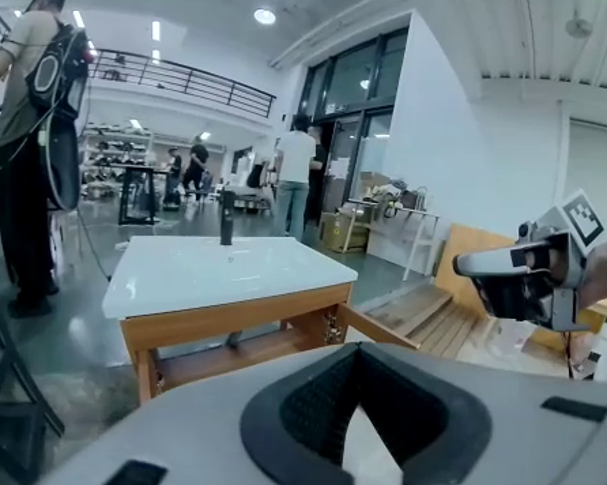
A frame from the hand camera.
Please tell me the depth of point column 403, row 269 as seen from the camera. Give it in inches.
94.1 in
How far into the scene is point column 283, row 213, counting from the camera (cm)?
239.1 cm
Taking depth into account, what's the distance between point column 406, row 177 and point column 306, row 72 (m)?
4.839 m
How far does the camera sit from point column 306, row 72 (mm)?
5004 mm
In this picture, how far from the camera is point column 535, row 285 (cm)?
13.0 cm
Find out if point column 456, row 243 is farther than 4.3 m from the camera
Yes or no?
No
